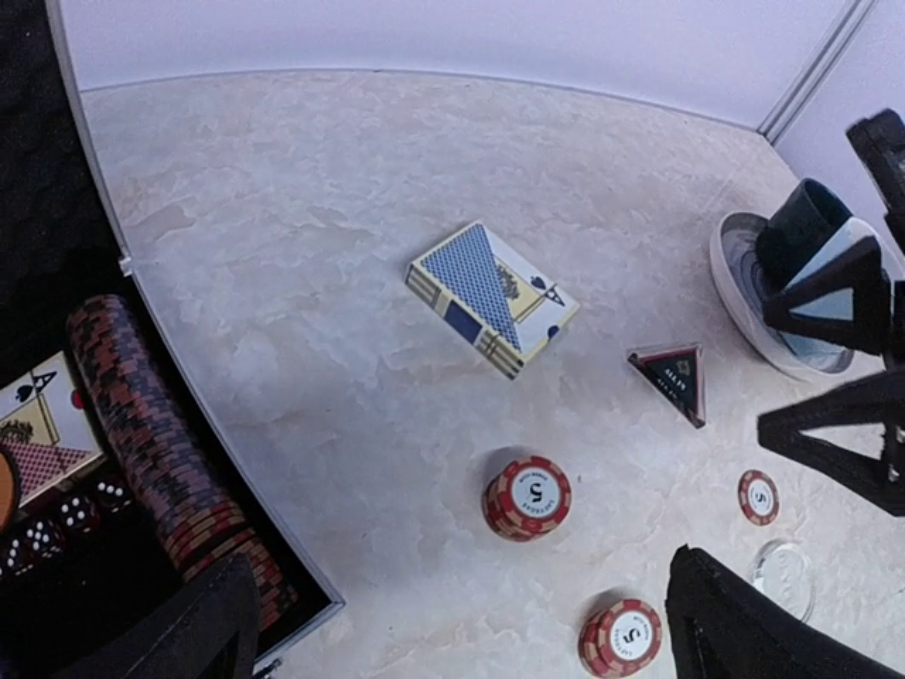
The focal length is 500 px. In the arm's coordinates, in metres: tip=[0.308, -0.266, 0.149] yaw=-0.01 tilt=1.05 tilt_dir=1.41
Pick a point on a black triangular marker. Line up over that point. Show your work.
Black triangular marker: at (673, 368)
Going straight down, the gripper lands at: (382, 611)
Error right in the picture: about 0.191 m
Error up in the picture: about 0.150 m
Picture right, in the arm's axes = (cos(yaw), sin(yaw)) = (cos(-0.01), sin(-0.01)) = (1.000, -0.010)
Picture up, in the arm's axes = (-sin(yaw), cos(yaw)) = (0.010, 1.000)
Move = error right * picture right + error up * picture up = 0.191 * (1.000, -0.010) + 0.150 * (0.010, 1.000) = (0.193, 0.148) m
Goal = tip + move = (0.308, -0.266) + (0.193, 0.148) = (0.501, -0.118) m
Distance to move = sqrt(0.193^2 + 0.148^2) = 0.243 m
Already lined up (within 0.02 m)? 0.243 >= 0.02, so no
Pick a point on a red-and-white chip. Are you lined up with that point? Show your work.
Red-and-white chip: at (758, 495)
Going straight down, the gripper lands at: (382, 611)
Error right in the picture: about 0.249 m
Error up in the picture: about 0.057 m
Picture right, in the arm's axes = (cos(yaw), sin(yaw)) = (cos(-0.01), sin(-0.01)) = (1.000, -0.010)
Picture up, in the arm's axes = (-sin(yaw), cos(yaw)) = (0.010, 1.000)
Move = error right * picture right + error up * picture up = 0.249 * (1.000, -0.010) + 0.057 * (0.010, 1.000) = (0.250, 0.055) m
Goal = tip + move = (0.308, -0.266) + (0.250, 0.055) = (0.558, -0.211) m
Distance to move = sqrt(0.250^2 + 0.055^2) = 0.256 m
Lined up (within 0.02 m)? 0.256 >= 0.02, so no
